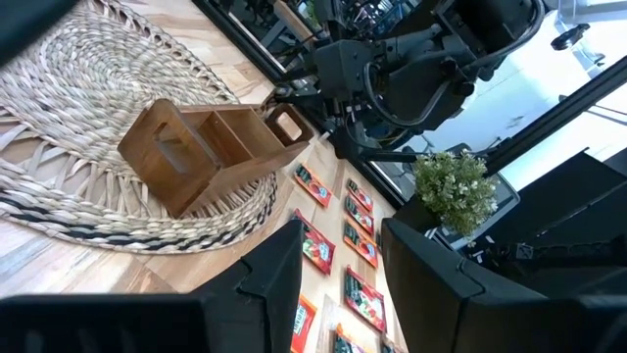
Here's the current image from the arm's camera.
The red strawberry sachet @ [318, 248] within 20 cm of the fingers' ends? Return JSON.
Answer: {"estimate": false}
